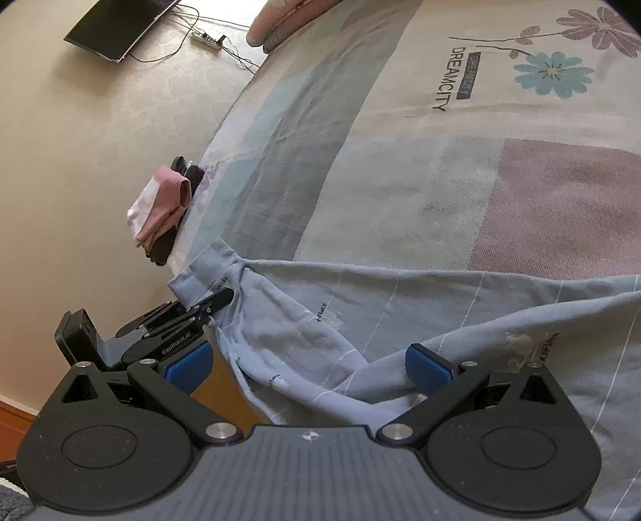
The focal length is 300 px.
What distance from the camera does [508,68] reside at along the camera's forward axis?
0.532ft

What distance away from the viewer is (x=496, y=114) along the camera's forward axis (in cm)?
16.5

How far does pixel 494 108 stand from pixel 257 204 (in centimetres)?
32.0

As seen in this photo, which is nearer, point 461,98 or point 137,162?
point 461,98

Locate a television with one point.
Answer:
(116, 28)

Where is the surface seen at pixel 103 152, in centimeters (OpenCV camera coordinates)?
(-108.2, -65.1, 118.1)

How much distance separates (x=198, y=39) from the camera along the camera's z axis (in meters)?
1.23

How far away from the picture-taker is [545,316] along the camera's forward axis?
10.1 centimetres

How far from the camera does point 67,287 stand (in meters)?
1.22

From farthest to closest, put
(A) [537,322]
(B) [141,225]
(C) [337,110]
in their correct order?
(B) [141,225] → (C) [337,110] → (A) [537,322]

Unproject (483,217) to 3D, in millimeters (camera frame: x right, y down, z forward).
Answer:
(103, -35, 155)

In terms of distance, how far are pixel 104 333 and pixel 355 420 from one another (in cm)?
176.2

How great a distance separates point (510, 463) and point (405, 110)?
11.11 inches

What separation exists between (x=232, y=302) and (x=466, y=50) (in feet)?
1.24

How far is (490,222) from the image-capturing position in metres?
0.15

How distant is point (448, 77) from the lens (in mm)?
211

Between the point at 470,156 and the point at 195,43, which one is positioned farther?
the point at 195,43

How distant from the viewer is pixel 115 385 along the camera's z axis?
71 mm
